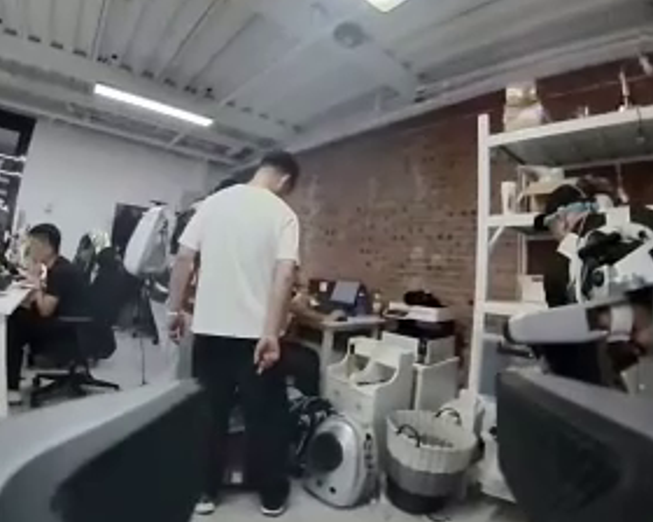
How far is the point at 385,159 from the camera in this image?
10.088ft

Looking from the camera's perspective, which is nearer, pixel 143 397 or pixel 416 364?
pixel 143 397

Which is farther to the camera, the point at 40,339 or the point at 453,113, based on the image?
the point at 453,113

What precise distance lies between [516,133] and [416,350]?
1.370 metres

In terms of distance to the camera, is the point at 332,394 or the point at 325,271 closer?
the point at 332,394

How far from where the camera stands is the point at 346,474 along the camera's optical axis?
152.9 centimetres

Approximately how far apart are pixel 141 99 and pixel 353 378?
2.992 meters

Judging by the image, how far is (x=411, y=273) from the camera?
2.771 metres

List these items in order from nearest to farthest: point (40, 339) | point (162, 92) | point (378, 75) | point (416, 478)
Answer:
point (416, 478)
point (40, 339)
point (378, 75)
point (162, 92)

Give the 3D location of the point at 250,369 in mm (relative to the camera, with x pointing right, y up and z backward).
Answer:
(-327, -470, -1497)

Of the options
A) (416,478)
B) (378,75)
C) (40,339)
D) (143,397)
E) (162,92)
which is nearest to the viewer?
(143,397)

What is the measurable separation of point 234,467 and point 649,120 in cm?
240.4

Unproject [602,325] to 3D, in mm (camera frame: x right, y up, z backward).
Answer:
(230, -61, -247)

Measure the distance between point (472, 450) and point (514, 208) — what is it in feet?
3.871

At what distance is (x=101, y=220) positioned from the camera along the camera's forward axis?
14.039 feet

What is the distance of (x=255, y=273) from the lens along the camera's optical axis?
1431 mm

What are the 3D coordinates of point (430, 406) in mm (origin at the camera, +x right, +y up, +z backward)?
(622, -910, -2056)

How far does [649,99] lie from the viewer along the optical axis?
57.22 inches

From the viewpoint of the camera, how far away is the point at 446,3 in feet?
5.998

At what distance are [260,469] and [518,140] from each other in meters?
2.000

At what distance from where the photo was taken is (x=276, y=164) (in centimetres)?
159.9

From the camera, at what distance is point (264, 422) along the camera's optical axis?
59.48 inches

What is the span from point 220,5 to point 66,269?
6.958 ft
